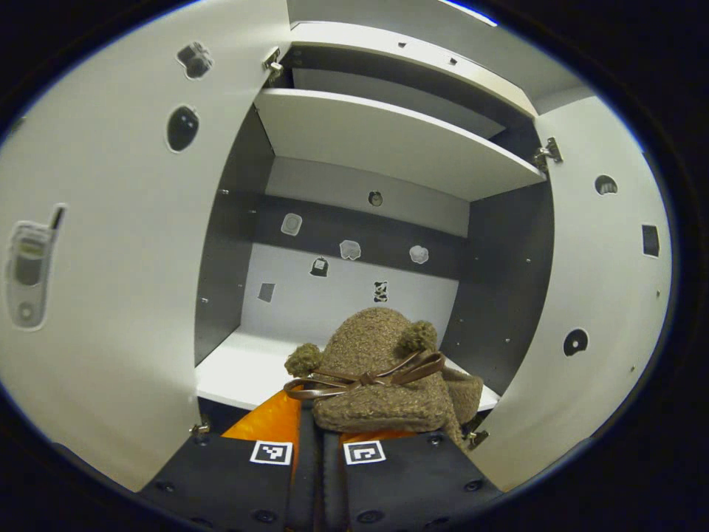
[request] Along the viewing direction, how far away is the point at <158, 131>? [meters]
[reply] About 0.078 meters from the camera.
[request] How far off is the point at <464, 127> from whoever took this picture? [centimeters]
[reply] The depth is 45.4 centimeters.
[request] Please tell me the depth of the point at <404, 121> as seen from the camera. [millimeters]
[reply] Close to 283 millimeters.
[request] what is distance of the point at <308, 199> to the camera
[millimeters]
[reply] Maybe 467 millimeters.
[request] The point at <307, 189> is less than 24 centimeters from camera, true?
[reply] no
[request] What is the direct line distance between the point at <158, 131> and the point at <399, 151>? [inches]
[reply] Just about 15.2 inches.
